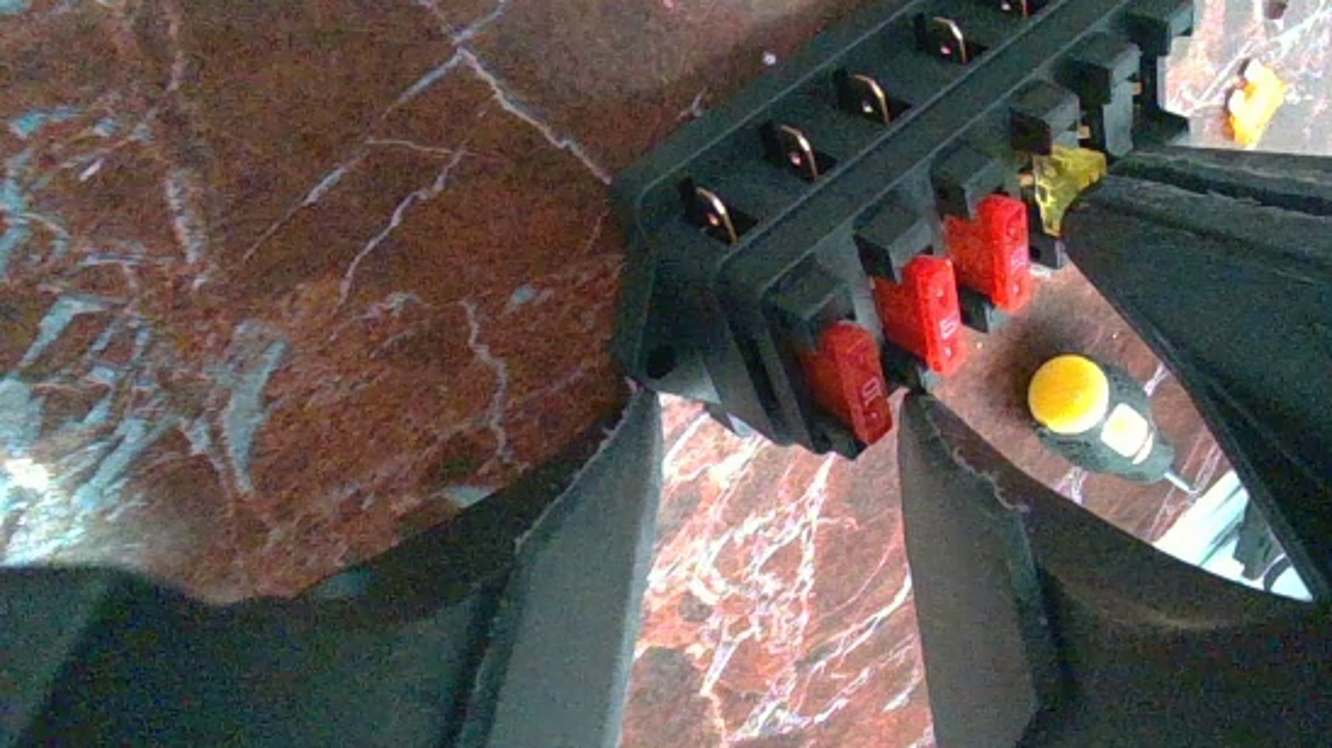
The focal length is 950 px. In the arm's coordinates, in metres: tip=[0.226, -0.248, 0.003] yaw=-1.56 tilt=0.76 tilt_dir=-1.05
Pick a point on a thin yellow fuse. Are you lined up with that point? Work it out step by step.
Thin yellow fuse: pixel (1255, 100)
Where the gripper would land, going straight down: (741, 401)
Gap right in the picture ≈ 0.175 m
Gap up in the picture ≈ 0.008 m
Picture right, in the arm's axes = (cos(yaw), sin(yaw)) = (cos(-1.56), sin(-1.56)) = (0.011, -1.000)
Picture up, in the arm's axes = (-sin(yaw), cos(yaw)) = (1.000, 0.011)
Move = gap right · picture right + gap up · picture up = 0.175 · (0.011, -1.000) + 0.008 · (1.000, 0.011) = (0.010, -0.175) m
New position = tip + move = (0.226, -0.248) + (0.010, -0.175) = (0.236, -0.423) m
Length of the move = √(0.010² + (-0.175)²) = 0.175 m
Lined up (within 0.02 m)? 0.175 ≥ 0.02, so no
